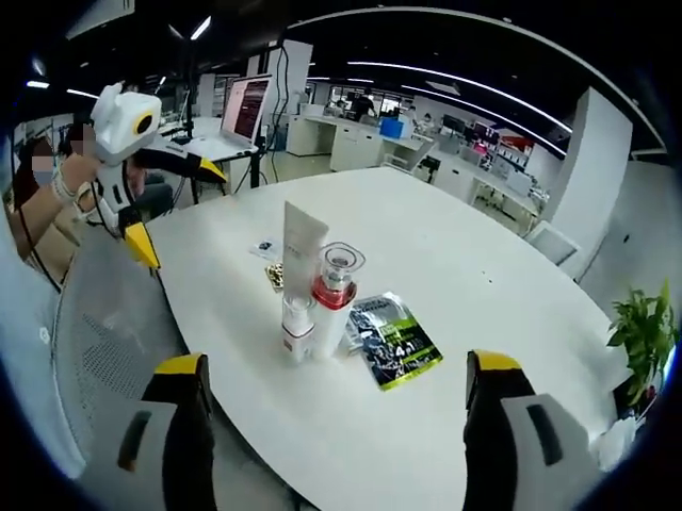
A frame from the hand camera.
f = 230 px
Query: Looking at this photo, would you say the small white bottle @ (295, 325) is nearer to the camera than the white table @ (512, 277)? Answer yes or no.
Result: yes
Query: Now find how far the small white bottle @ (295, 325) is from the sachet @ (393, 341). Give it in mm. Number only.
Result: 177
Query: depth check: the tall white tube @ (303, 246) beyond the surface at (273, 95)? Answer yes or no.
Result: no
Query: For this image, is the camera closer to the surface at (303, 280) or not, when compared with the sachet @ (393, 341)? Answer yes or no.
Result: yes
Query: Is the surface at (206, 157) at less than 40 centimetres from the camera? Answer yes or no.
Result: no
